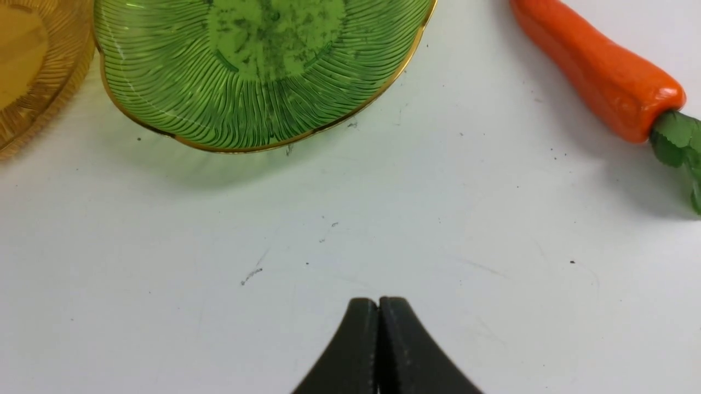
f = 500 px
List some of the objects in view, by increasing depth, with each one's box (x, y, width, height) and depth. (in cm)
orange toy carrot: [510, 0, 176, 143], 27.4 cm
green glass bowl: [94, 0, 342, 153], 36.5 cm
amber glass bowl: [0, 0, 94, 159], 38.8 cm

